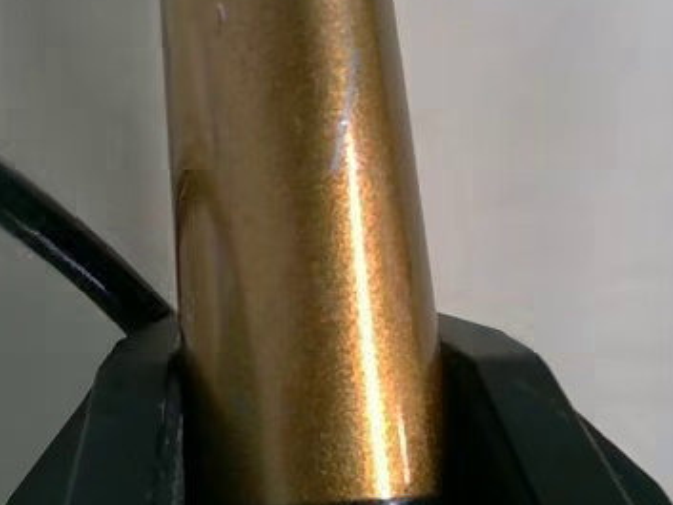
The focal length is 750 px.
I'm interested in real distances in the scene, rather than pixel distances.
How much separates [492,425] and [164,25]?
0.056m

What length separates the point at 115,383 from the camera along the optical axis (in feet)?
0.231

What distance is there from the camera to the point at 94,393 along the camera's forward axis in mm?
70

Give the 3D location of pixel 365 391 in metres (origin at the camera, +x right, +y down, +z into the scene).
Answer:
(0.002, 0.013, 0.070)

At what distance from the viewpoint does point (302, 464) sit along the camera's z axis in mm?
68

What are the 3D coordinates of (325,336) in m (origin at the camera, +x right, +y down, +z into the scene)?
(-0.001, 0.008, 0.071)

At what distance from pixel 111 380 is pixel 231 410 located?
0.040 ft

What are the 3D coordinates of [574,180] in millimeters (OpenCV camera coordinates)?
(42, -13, 142)

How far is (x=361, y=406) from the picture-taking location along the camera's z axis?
0.228ft

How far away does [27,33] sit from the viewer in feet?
0.416

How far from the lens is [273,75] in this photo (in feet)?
0.254

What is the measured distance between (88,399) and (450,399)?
3.6cm

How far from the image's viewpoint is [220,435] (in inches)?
2.79

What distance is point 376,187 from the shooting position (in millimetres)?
76

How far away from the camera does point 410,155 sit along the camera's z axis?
0.083 meters
